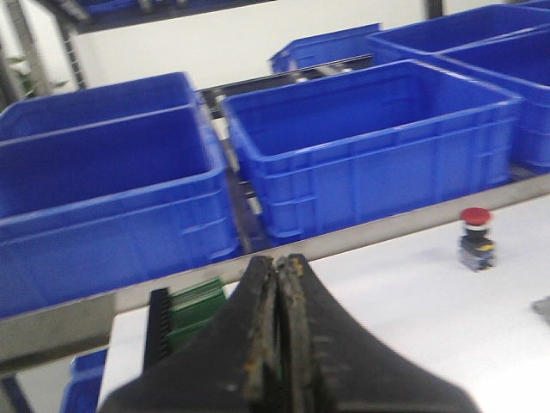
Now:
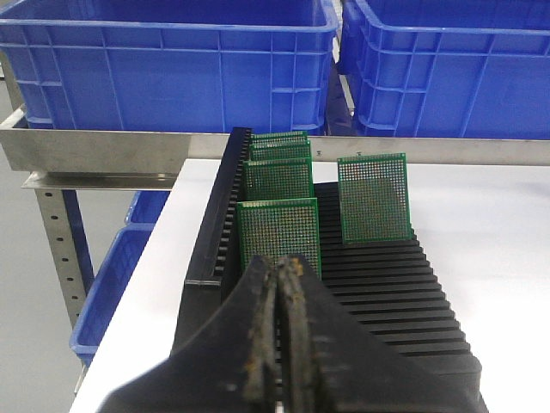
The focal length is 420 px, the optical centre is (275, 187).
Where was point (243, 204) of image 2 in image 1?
hidden
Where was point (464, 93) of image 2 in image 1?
[347, 189]
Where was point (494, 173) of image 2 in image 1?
[393, 247]
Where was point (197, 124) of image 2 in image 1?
[118, 280]
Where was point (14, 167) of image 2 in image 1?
out of view
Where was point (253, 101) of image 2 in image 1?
[166, 246]
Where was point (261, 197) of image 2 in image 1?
hidden
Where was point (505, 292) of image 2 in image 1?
hidden
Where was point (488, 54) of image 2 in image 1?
[353, 157]
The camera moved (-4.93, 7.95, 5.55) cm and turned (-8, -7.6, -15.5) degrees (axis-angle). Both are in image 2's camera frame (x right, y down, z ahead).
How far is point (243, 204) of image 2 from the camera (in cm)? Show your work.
In image 1: hidden, so can't triangulate
Depth: about 31.0 cm
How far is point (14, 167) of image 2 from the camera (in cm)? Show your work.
In image 1: out of view, so can't triangulate
Depth: about 60.8 cm
